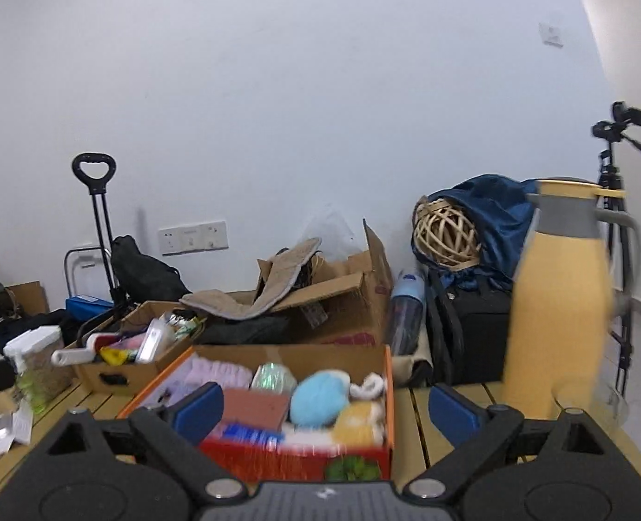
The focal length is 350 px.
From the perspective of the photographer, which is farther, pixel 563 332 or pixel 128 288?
pixel 128 288

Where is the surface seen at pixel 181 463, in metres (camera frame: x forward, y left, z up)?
(0.058, 0.029, -0.041)

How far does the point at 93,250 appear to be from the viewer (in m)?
1.15

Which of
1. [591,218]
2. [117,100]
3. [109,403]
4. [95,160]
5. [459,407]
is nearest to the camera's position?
[459,407]

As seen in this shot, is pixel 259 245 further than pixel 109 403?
Yes

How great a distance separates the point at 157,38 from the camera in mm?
982

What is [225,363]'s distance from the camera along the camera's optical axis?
0.53 metres

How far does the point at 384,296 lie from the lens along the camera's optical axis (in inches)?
28.15

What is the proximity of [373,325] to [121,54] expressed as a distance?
1328 millimetres

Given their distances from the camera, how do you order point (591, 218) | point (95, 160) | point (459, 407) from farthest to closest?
point (95, 160)
point (591, 218)
point (459, 407)

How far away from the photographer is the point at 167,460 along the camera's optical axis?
0.06 metres

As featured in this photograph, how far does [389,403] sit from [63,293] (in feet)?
4.82

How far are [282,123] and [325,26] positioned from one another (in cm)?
37.2

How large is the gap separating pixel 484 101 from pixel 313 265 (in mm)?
752

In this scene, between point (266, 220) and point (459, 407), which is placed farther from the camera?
point (266, 220)

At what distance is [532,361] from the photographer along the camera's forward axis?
0.34 m

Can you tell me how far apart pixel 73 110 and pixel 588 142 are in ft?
6.38

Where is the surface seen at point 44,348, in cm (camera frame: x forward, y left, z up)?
(50.8, 55.0, -15.1)

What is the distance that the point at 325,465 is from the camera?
289 mm

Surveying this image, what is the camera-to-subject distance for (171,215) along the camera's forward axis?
1103mm

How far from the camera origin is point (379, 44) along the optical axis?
0.94m

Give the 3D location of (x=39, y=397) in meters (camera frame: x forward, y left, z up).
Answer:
(0.465, 0.552, -0.241)

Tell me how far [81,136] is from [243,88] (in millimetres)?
698
